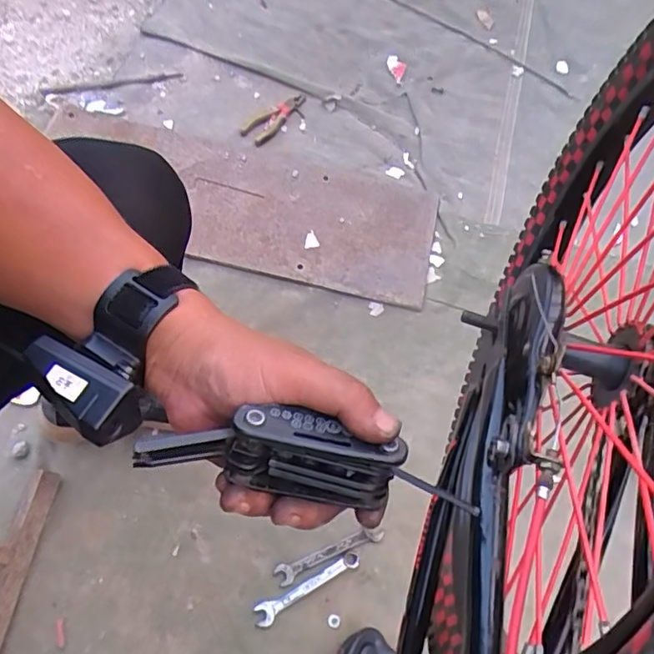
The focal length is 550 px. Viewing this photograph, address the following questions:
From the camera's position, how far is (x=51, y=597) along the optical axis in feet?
2.275

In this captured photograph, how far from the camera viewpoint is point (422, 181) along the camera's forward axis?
1.083 meters

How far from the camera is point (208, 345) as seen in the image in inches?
11.45

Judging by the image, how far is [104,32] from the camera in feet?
3.926

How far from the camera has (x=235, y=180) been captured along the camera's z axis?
1.019 meters

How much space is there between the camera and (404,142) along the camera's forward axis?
112.8cm

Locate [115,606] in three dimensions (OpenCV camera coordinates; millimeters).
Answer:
(-272, 359, 705)

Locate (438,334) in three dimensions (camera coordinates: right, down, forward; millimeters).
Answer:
(188, 12, 925)

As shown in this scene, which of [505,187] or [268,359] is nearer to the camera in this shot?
[268,359]

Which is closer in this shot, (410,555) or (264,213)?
(410,555)

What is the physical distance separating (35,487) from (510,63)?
1208 mm

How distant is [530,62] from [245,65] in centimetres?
64.1

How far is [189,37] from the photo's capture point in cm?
122.0

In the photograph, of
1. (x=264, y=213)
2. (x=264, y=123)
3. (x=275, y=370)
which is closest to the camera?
(x=275, y=370)

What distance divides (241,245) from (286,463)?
0.714 meters

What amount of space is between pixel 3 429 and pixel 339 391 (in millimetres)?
709

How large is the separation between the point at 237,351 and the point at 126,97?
1029 mm

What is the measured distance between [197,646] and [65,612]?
0.171 metres

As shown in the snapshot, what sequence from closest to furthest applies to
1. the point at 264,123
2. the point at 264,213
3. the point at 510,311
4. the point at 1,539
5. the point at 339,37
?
the point at 510,311, the point at 1,539, the point at 264,213, the point at 264,123, the point at 339,37

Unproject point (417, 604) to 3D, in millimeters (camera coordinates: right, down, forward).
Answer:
(66, 203, 401)

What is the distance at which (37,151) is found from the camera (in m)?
0.322

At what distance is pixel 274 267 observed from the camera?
36.95 inches

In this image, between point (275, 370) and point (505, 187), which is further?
point (505, 187)
